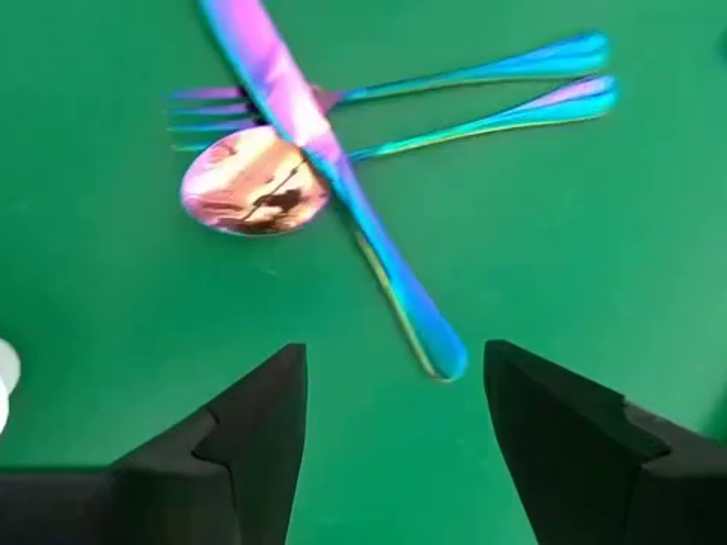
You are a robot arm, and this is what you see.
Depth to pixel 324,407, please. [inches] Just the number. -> 8.3
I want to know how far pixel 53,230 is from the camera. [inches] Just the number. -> 6.9
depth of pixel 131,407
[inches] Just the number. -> 7.4
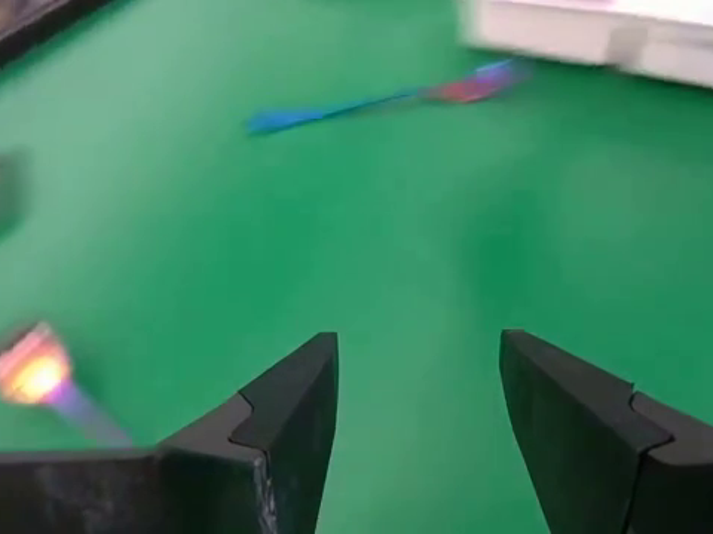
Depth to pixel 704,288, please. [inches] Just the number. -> 9.6
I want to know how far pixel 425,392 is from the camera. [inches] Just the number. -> 8.8
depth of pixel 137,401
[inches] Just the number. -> 9.1
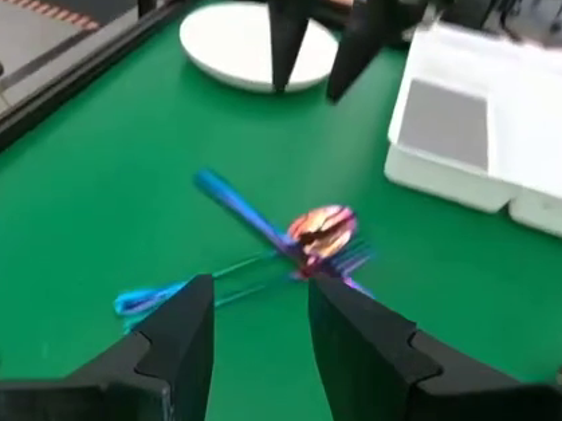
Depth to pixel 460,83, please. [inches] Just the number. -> 23.6
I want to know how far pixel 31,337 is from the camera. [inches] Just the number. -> 10.5
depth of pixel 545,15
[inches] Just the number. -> 128.5
